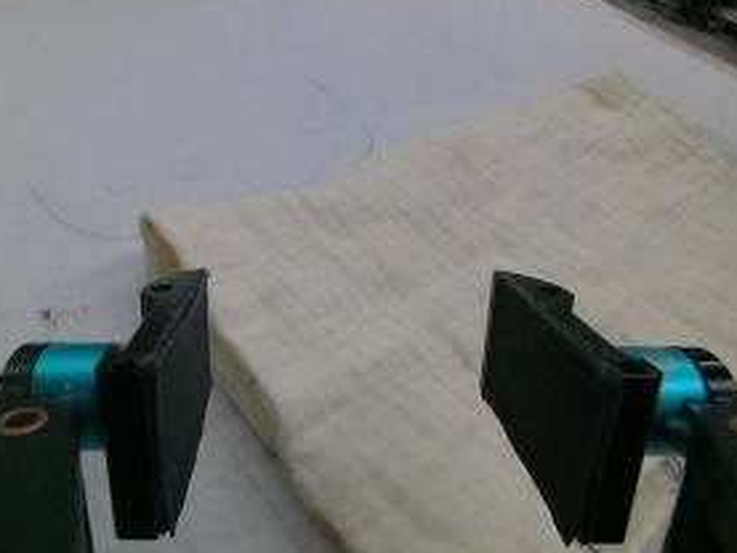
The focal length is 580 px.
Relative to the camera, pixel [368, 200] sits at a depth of 0.229 meters.
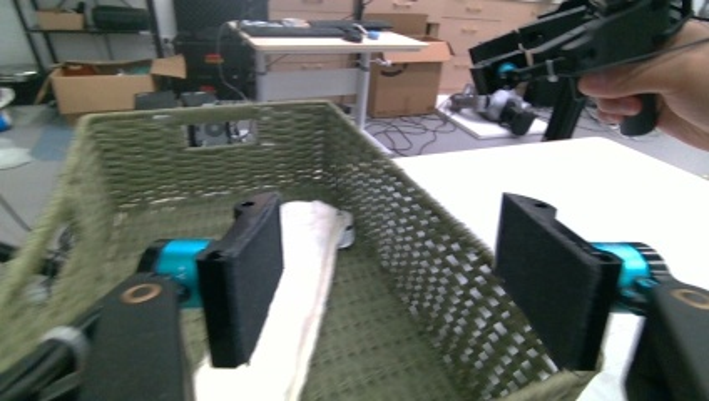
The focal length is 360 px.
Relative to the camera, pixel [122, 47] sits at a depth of 2.604 meters.
